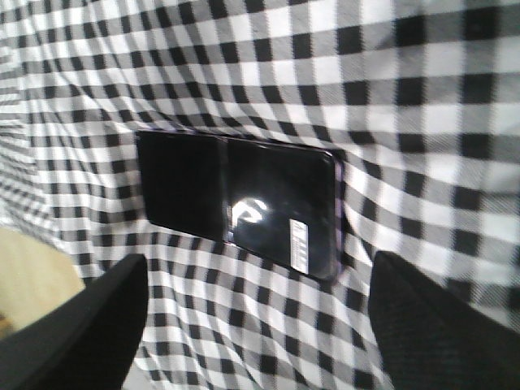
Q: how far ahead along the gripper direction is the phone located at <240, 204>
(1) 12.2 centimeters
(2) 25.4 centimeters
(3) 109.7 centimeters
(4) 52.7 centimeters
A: 1
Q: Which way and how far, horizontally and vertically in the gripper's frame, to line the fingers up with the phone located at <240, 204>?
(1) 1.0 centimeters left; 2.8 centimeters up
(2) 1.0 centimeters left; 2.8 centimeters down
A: 2
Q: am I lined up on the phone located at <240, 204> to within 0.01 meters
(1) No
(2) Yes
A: 1
